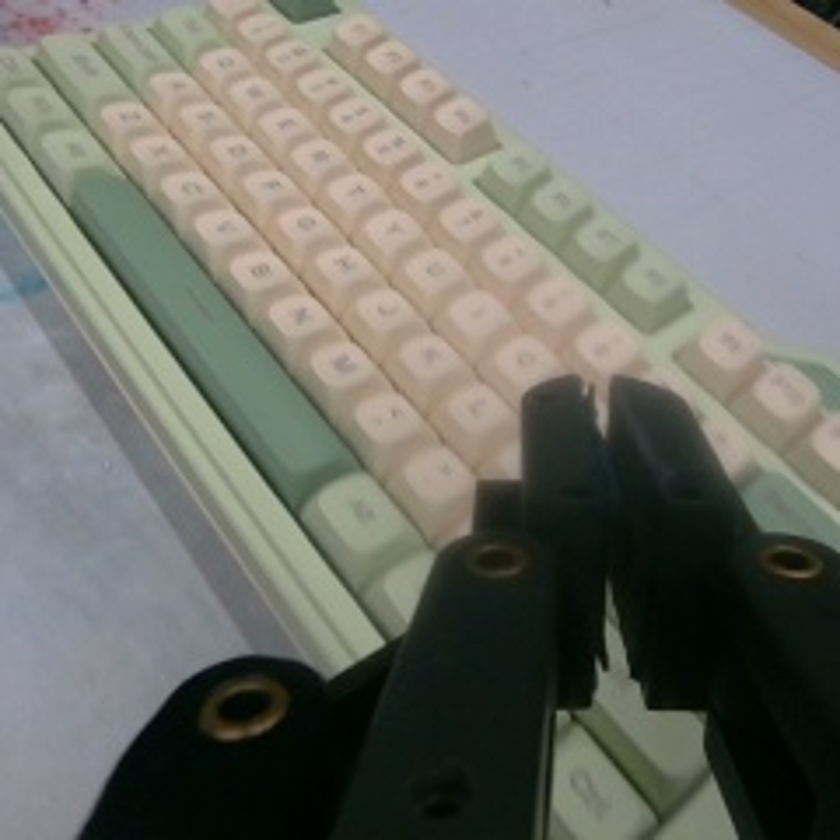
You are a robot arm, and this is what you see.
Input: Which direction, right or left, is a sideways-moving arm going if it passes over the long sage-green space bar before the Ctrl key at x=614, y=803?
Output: right
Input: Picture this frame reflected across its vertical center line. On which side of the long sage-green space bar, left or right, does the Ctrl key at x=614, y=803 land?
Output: left
